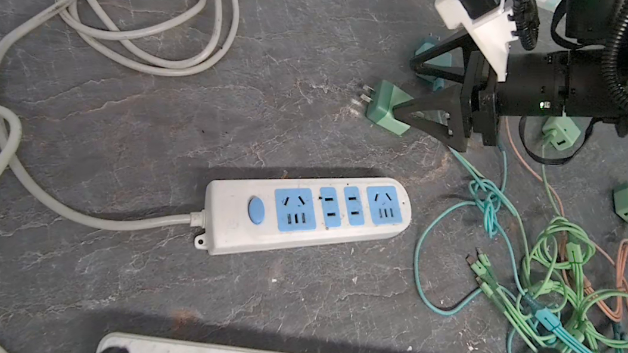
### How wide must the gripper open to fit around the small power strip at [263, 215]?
0.052 metres.

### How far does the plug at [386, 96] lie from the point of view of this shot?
0.432 metres.

